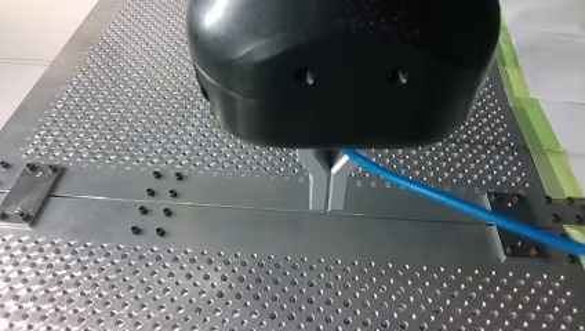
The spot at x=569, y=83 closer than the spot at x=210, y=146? No.
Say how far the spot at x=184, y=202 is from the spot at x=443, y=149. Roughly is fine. Roughly 379 millimetres.
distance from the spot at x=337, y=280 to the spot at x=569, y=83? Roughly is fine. Roughly 579 millimetres.
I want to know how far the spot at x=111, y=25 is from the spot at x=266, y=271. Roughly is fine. Roughly 620 millimetres.
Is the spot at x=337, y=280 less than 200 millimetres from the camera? No.
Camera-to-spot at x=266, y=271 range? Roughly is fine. Roughly 485 millimetres.
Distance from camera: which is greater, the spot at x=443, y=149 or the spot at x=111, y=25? The spot at x=111, y=25.
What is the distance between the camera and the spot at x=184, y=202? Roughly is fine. Roughly 547 millimetres.
